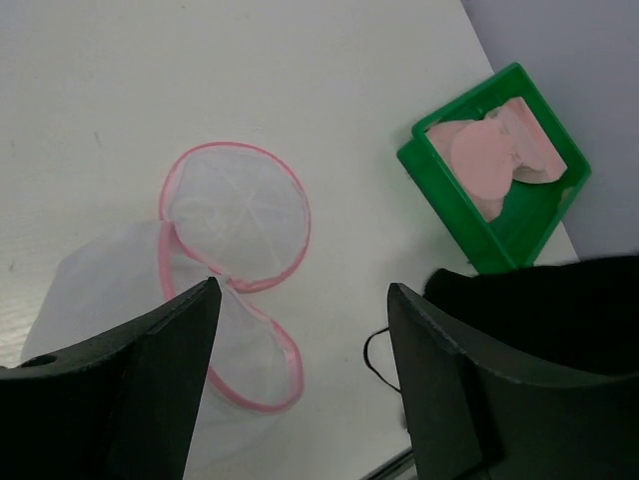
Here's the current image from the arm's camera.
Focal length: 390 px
farthest of pixel x=432, y=66 and pixel x=65, y=316:
pixel x=432, y=66
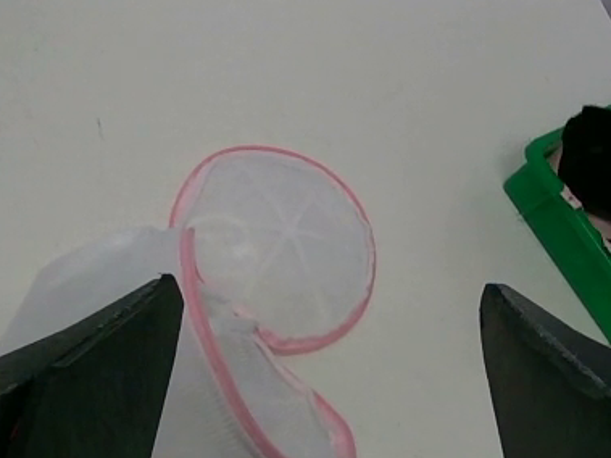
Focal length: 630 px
farthest of pixel x=428, y=152 and pixel x=34, y=297:
pixel x=428, y=152
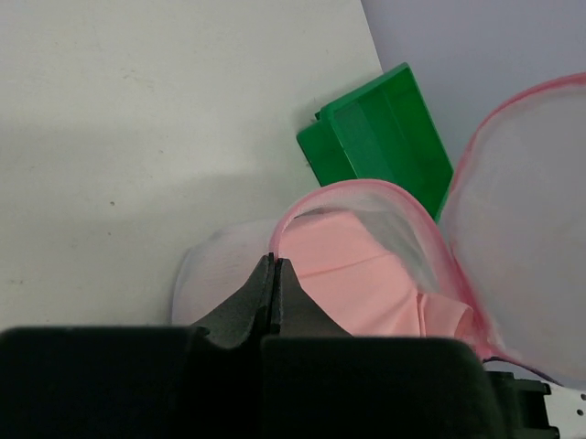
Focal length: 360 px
farthest of pixel x=45, y=47 and pixel x=277, y=155:
pixel x=277, y=155
